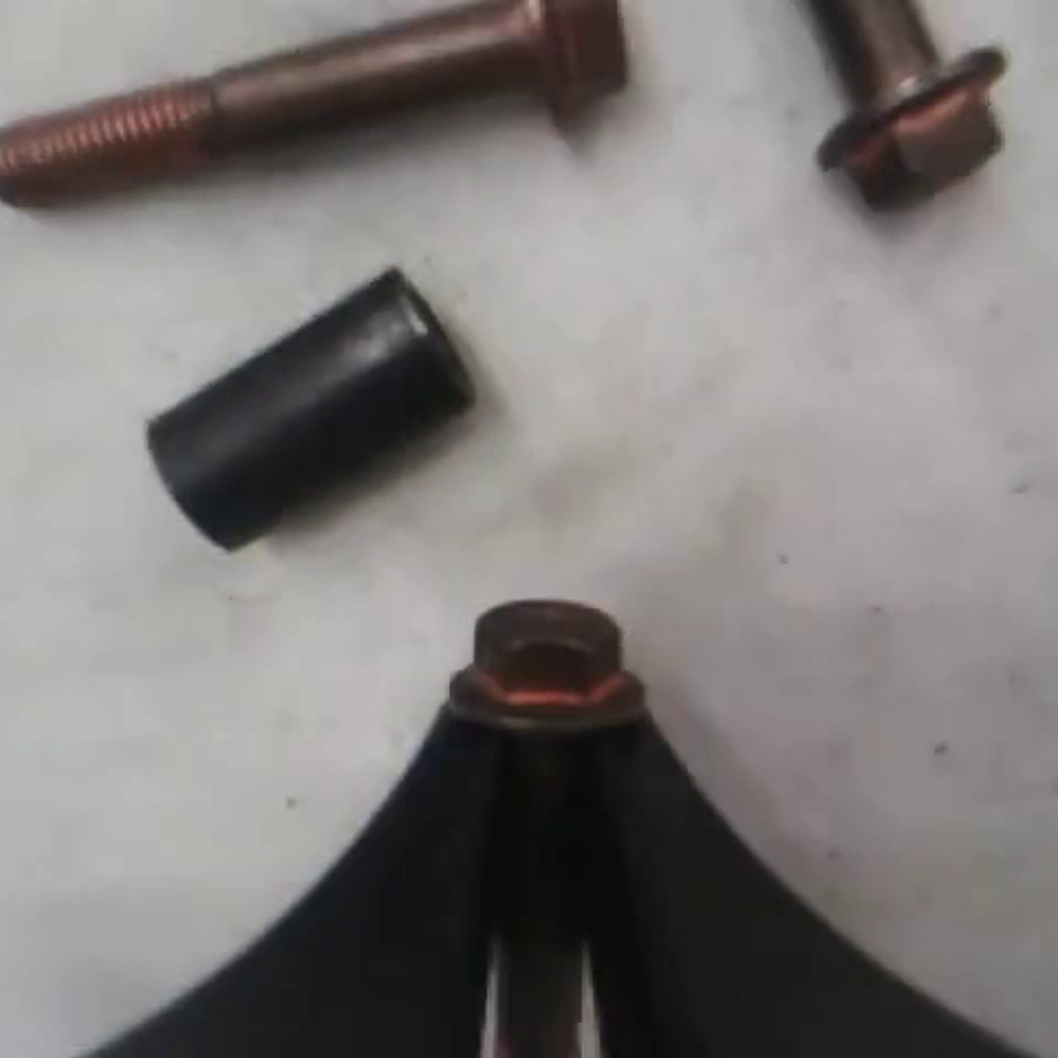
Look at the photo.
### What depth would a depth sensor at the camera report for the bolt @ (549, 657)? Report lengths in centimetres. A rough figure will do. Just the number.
11

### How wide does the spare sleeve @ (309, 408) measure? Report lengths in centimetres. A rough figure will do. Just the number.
2

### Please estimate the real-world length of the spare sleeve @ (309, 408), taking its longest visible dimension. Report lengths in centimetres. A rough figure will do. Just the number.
4

